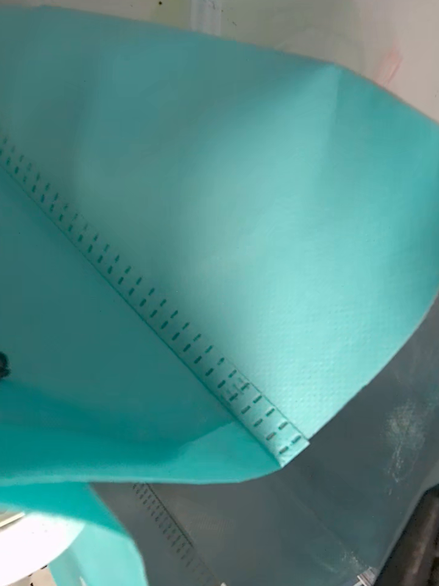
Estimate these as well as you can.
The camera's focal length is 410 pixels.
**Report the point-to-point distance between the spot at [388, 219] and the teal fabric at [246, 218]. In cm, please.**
about 2.9 cm

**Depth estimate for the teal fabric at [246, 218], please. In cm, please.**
about 9.6 cm

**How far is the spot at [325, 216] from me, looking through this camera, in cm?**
about 8.7 cm

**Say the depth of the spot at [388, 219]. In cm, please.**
about 8.0 cm

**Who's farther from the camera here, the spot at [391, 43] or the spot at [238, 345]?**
the spot at [391, 43]

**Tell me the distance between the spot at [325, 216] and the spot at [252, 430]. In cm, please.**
about 4.7 cm

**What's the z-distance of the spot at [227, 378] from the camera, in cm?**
about 9.2 cm

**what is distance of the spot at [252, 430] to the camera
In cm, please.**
about 8.7 cm

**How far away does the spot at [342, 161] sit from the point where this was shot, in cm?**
about 8.6 cm

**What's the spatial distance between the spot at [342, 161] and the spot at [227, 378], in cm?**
about 4.9 cm

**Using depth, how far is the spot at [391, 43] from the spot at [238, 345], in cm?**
about 35.0 cm

